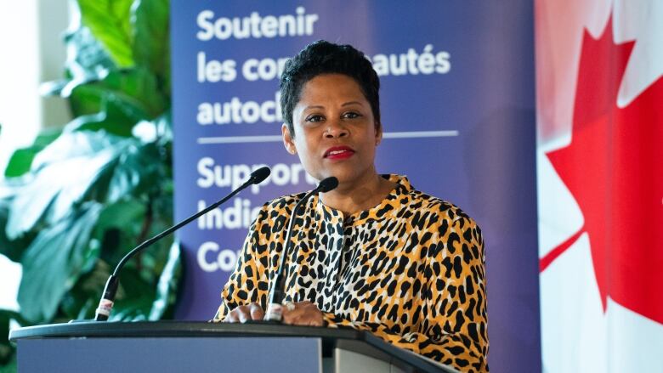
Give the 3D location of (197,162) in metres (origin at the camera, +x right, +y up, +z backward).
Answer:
(-0.57, 0.10, -7.35)

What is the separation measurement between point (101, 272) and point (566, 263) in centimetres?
405

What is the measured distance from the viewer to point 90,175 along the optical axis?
8521 millimetres

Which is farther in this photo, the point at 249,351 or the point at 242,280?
the point at 242,280

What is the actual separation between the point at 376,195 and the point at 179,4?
3015 mm

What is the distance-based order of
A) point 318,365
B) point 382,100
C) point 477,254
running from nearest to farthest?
1. point 318,365
2. point 477,254
3. point 382,100

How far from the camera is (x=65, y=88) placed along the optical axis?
941cm

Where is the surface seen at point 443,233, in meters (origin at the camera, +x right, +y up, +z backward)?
(0.27, -0.11, -4.21)

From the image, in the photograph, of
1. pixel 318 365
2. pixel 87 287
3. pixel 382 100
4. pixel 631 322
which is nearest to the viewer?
pixel 318 365

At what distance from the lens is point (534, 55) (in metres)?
6.81

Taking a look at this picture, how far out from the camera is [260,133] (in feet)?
23.9

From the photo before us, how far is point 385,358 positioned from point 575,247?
2.78 meters

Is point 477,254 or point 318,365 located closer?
point 318,365

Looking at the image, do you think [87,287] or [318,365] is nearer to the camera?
[318,365]

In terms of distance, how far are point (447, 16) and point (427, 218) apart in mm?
2692

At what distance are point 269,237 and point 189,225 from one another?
266cm

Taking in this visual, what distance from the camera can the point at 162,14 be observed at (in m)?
9.25

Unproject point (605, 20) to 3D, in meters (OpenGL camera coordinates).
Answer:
(0.91, 0.55, -5.70)

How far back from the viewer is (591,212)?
5766 mm

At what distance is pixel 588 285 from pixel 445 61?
58.3 inches

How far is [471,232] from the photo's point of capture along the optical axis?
13.8 ft

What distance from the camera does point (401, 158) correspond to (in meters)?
6.95

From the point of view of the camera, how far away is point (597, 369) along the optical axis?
560 cm
